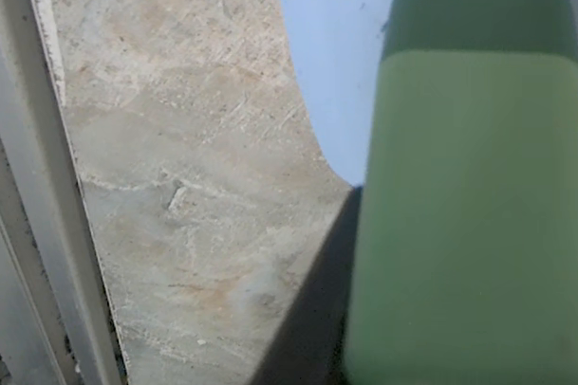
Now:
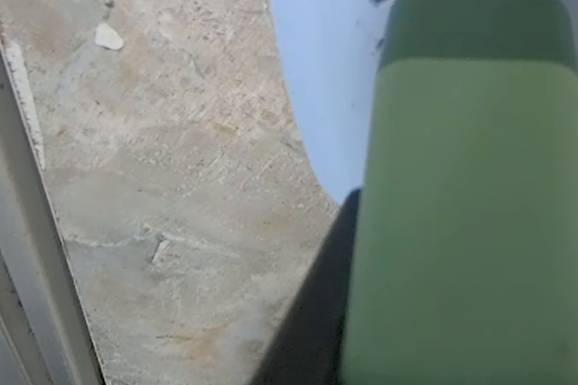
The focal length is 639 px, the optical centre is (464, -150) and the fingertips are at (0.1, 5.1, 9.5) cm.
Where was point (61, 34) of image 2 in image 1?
out of view
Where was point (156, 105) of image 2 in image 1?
[181, 45]
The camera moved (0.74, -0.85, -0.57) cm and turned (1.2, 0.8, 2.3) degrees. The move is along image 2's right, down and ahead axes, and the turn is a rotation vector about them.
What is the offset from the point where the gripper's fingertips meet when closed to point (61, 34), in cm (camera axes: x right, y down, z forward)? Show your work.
Same point in image 1: out of view, so can't triangulate
Depth ≈ 13.6 cm
Right of the camera ≈ -8.6 cm
Down from the camera ≈ 3.6 cm
From the fingertips = (right, down, depth) - fingertips = (-8.6, 3.6, 13.6) - (0.1, 5.1, 9.5) = (-8.7, -1.5, 4.1) cm
Is that point where the fingertips would close? no
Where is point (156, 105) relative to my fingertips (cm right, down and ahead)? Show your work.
Same point in image 1: (181, 45)
Lens distortion: small, but non-square pixels can throw off triangulation
Depth ≈ 15.0 cm
Right of the camera ≈ -7.2 cm
Down from the camera ≈ 5.6 cm
From the fingertips = (right, down, depth) - fingertips = (-7.2, 5.6, 15.0) - (0.1, 5.1, 9.5) = (-7.3, 0.5, 5.5) cm
Is that point where the fingertips would close? no
